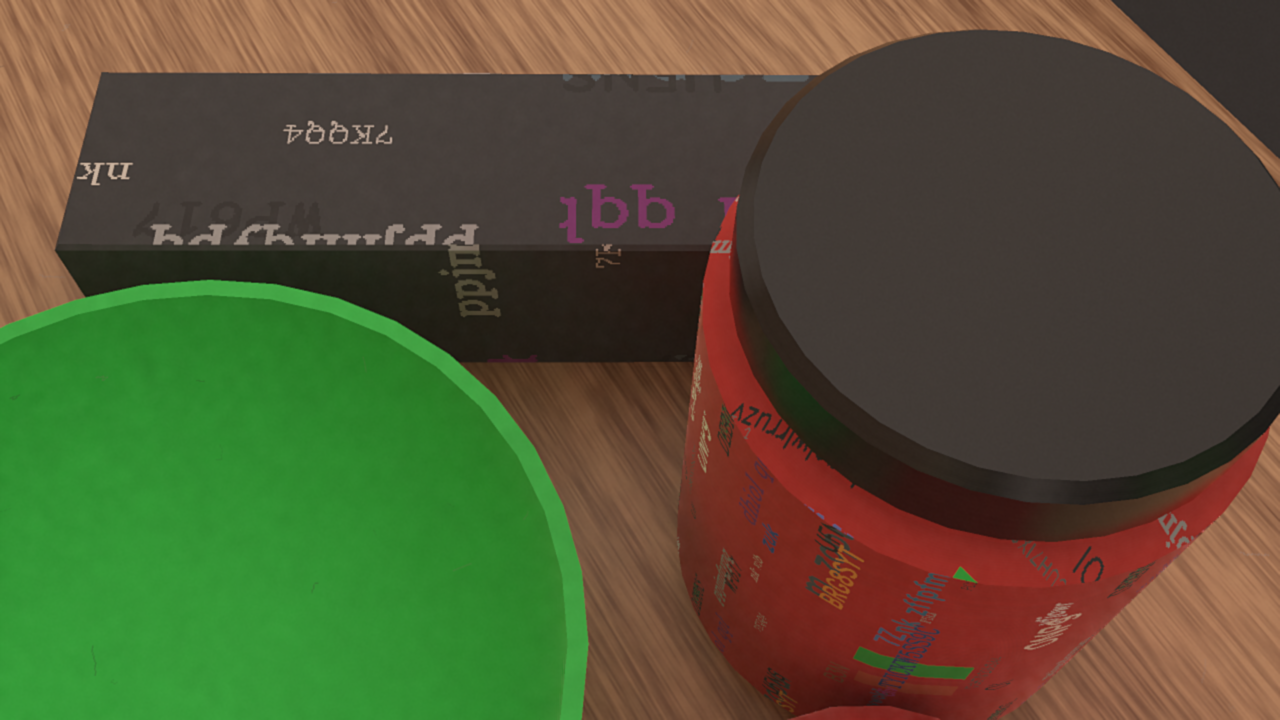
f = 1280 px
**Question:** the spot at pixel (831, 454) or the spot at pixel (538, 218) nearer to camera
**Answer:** The spot at pixel (831, 454)

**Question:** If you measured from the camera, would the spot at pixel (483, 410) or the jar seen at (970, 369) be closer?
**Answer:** The jar seen at (970, 369)

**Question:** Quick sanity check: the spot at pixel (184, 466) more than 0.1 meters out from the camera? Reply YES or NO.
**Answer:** YES

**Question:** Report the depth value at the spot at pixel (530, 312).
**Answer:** 0.25 meters

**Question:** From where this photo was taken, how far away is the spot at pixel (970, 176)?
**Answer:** 0.16 meters

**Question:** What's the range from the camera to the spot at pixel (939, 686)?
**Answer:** 0.19 meters

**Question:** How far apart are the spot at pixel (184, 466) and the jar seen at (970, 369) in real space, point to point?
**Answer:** 0.15 meters

